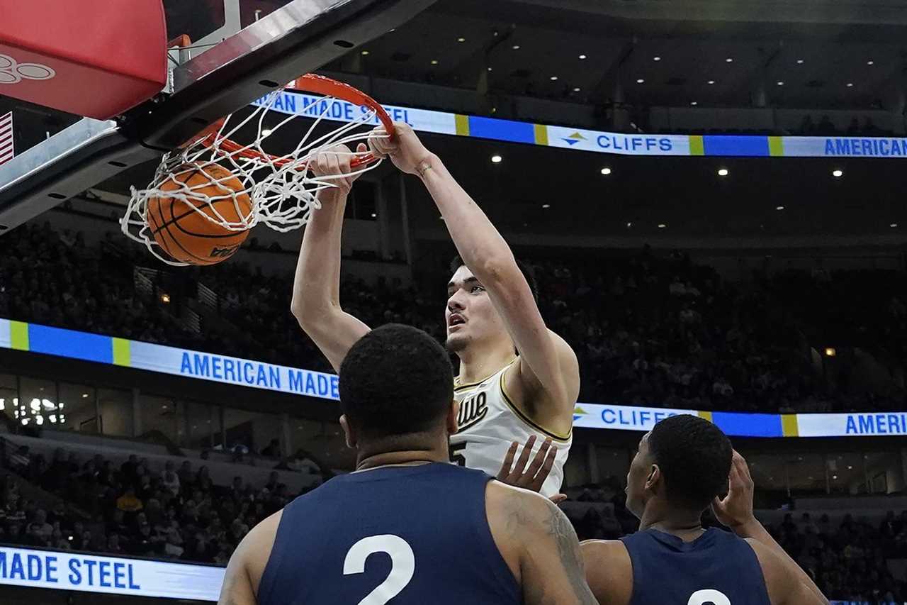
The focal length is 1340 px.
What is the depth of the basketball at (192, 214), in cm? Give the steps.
Edge pixels: (145, 213), (251, 213)
True size ≈ 30.6 cm
Size in the image = 251 - 145 = 106 px
Depth = focal length × true size / size in the image = 1340 × 30.6 / 106 = 386.8 cm
